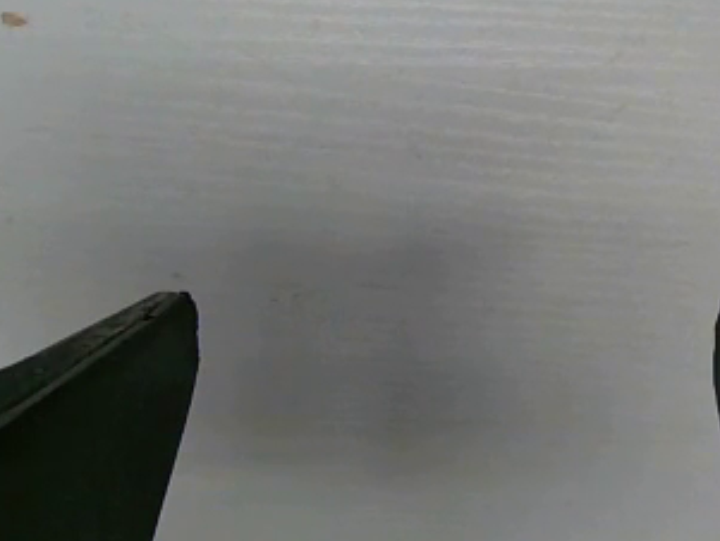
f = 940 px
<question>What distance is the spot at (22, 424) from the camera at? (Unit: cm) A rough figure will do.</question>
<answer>approximately 10 cm</answer>
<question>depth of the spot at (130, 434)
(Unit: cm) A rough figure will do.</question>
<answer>approximately 13 cm</answer>
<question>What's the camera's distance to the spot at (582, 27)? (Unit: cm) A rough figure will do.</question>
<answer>approximately 24 cm</answer>
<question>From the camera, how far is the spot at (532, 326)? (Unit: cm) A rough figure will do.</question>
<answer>approximately 28 cm</answer>
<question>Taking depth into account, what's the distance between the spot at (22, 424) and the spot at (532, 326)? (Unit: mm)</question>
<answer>approximately 194 mm</answer>
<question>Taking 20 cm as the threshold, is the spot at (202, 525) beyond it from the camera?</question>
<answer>yes</answer>
